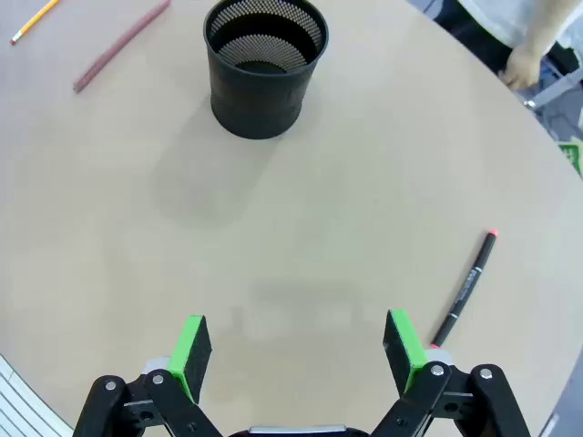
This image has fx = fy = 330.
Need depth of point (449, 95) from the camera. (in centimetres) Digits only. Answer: 32.1
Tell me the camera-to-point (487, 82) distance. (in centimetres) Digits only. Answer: 33.6
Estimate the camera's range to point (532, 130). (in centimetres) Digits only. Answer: 33.8
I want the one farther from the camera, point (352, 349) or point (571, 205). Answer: point (571, 205)
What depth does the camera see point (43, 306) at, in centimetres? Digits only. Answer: 22.9
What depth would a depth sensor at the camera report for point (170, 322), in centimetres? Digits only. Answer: 24.6
